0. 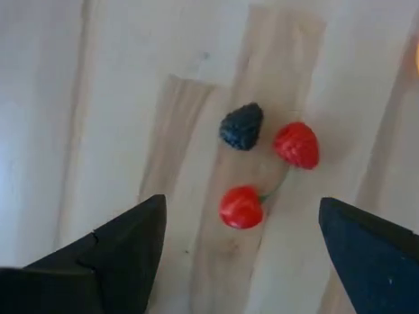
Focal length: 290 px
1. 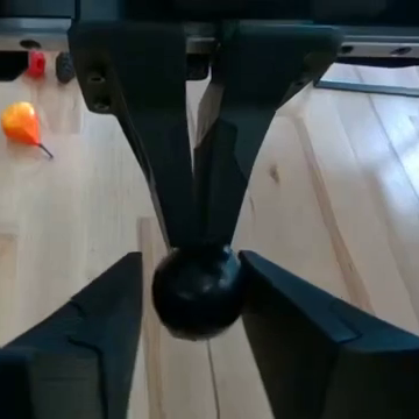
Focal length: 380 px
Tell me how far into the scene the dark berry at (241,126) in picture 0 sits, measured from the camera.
It's roughly 0.161m from the lens.

